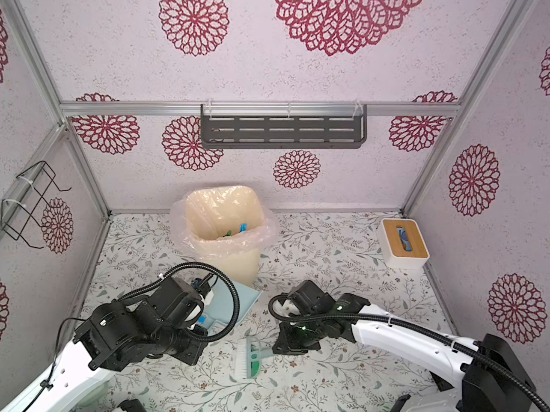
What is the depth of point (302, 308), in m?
0.67
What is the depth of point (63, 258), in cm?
100.5
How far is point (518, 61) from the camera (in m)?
0.79
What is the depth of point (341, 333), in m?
0.59
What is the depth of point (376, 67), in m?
0.87
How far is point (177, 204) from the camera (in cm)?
90.9
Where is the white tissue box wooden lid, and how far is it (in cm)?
(403, 244), 111.1 cm
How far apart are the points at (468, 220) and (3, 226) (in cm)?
123.8
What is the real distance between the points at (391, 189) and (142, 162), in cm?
92.2
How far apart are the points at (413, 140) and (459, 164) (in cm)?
15.7
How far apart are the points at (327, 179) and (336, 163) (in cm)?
7.3
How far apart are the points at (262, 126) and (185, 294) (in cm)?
64.5
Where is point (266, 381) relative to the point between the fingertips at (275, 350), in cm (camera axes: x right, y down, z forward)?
-1.8, 9.8, 4.2
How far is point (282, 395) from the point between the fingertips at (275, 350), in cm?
13.0
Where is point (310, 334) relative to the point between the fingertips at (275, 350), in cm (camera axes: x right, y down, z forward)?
6.4, -7.2, -11.3
